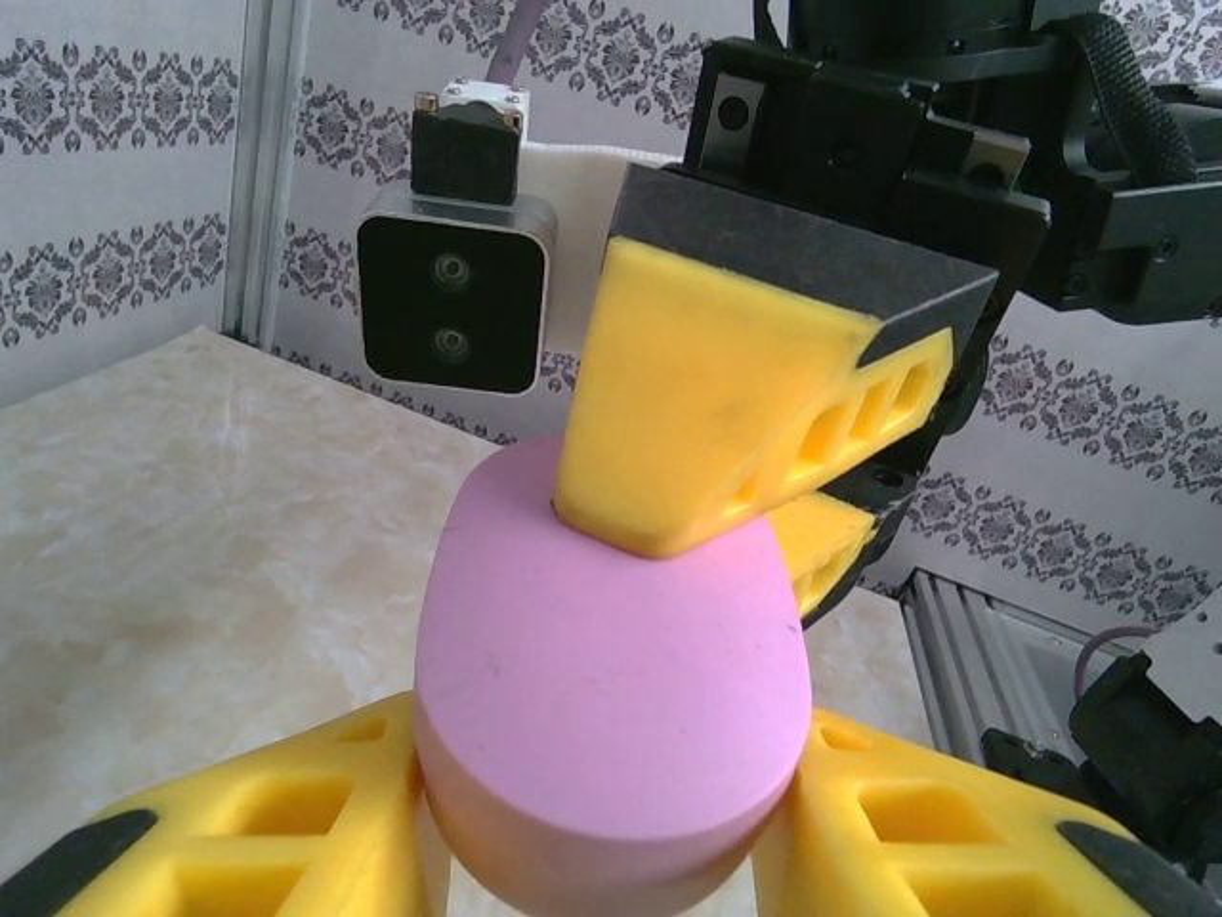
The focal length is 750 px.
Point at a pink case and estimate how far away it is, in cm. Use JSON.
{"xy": [604, 709], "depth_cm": 6.9}
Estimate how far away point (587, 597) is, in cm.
7.8
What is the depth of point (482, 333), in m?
0.170
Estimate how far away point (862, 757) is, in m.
0.075
